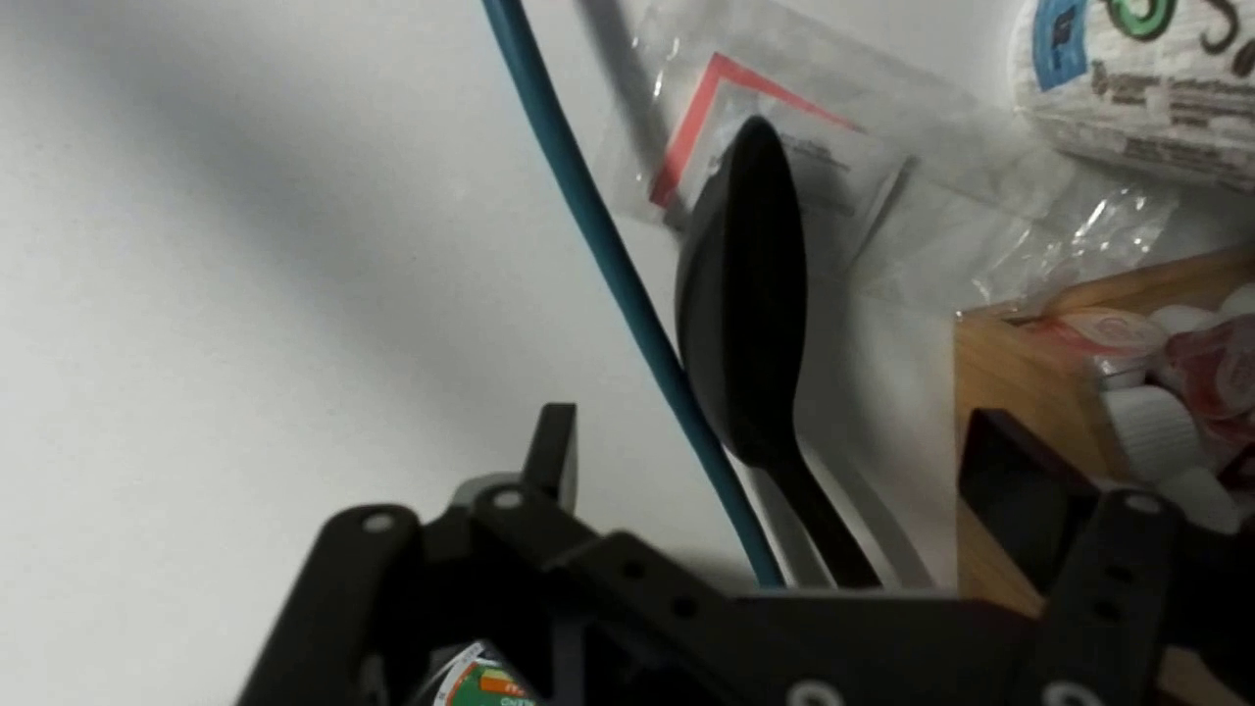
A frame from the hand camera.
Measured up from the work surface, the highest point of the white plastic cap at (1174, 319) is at 21 millimetres.
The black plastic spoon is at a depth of 180 millimetres.
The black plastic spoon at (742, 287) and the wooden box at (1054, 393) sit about 100 millimetres from each other.
